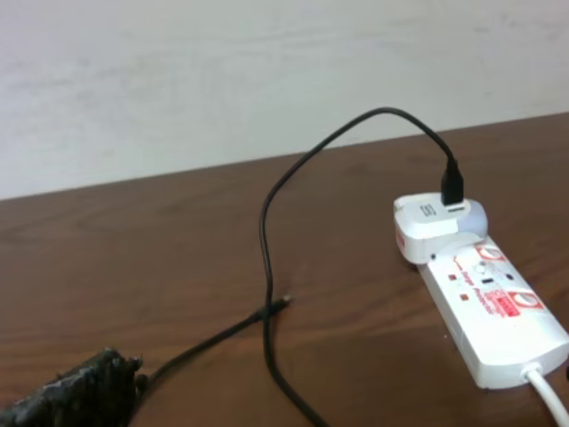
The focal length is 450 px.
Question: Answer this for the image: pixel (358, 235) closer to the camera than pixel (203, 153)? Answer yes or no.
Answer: yes

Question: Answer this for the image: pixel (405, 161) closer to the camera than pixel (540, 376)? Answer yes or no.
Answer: no

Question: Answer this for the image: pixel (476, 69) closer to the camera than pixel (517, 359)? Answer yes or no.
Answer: no

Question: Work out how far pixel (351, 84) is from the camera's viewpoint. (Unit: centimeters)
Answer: 56.3 cm

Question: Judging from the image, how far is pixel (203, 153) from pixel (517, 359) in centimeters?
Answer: 46.7 cm

